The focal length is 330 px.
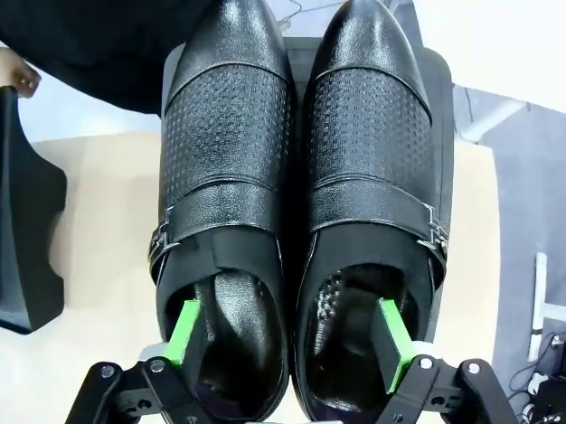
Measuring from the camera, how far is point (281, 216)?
136 millimetres

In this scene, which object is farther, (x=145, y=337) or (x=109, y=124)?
(x=109, y=124)

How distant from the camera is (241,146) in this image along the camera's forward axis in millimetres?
139

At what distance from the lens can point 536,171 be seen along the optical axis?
3.578 ft

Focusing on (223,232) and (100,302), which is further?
(100,302)

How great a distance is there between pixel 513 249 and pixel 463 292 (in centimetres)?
104.5

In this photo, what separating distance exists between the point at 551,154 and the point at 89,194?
1640mm

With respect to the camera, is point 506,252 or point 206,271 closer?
point 206,271

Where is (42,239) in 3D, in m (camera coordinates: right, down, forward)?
(-0.257, 0.028, 0.283)

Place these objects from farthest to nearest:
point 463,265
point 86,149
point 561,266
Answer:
point 561,266 > point 86,149 > point 463,265

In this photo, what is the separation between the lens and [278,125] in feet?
0.47

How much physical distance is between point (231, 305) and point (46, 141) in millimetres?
369

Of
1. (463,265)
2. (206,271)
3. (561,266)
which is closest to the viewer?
(206,271)

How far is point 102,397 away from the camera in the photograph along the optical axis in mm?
76

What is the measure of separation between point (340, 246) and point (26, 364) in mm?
442

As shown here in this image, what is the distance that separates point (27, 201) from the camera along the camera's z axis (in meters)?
0.26

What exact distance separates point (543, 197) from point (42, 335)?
1.62 meters

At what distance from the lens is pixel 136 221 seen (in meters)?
0.32

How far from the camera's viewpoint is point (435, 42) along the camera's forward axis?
1.065 ft

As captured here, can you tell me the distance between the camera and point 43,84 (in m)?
1.17

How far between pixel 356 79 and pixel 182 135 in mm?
84

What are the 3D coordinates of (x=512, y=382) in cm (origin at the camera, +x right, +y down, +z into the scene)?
(95.0, 70.2, 98.1)

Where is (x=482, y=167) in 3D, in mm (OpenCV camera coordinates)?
(219, -49, 312)
